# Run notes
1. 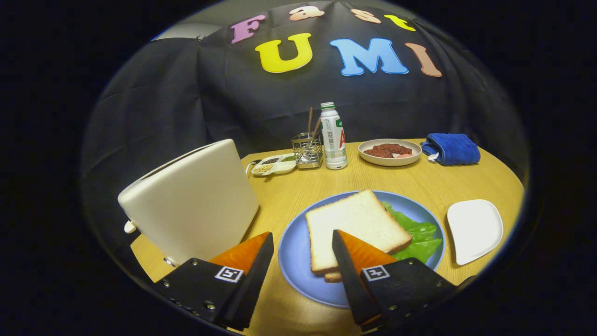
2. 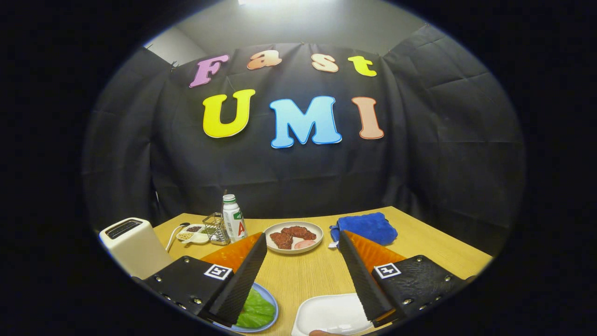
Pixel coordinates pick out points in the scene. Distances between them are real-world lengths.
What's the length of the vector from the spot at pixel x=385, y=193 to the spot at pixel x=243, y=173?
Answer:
80.0 centimetres
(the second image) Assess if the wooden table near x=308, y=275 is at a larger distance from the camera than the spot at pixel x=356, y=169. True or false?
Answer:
false
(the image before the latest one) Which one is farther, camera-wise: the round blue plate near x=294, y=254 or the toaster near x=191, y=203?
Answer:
the round blue plate
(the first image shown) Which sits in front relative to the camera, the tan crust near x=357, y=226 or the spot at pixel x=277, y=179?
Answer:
the tan crust near x=357, y=226
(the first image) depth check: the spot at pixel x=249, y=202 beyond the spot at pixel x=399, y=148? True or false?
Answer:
false
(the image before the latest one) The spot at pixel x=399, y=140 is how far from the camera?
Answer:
46.5 centimetres
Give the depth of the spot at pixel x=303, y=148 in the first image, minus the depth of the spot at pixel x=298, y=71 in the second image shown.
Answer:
-25.1 centimetres
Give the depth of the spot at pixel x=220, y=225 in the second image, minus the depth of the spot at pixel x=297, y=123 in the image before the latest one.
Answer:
-28.5 centimetres
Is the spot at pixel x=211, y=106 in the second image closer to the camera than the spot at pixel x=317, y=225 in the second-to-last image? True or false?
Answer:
false
